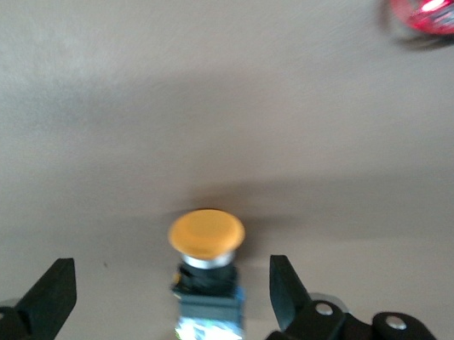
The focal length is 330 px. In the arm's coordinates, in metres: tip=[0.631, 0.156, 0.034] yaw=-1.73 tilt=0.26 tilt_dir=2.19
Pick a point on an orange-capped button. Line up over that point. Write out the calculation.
Orange-capped button: pixel (208, 235)
Spot straight below the gripper: (179, 251)
Offset right in the picture: about 0.014 m
Offset up in the picture: about 0.007 m
Picture right, in the arm's axes = (cos(yaw), sin(yaw)) = (cos(-1.73), sin(-1.73)) = (-0.159, -0.987)
Picture up, in the arm's axes = (-sin(yaw), cos(yaw)) = (0.987, -0.159)
Move = offset right * picture right + offset up * picture up = 0.014 * (-0.159, -0.987) + 0.007 * (0.987, -0.159) = (0.005, -0.015) m
New position = tip + move = (0.631, 0.156) + (0.005, -0.015) = (0.636, 0.141) m
Distance to move = sqrt(0.005^2 + (-0.015)^2) = 0.016 m
Lined up to begin with (within 0.02 m)? 0.016 < 0.02, so yes
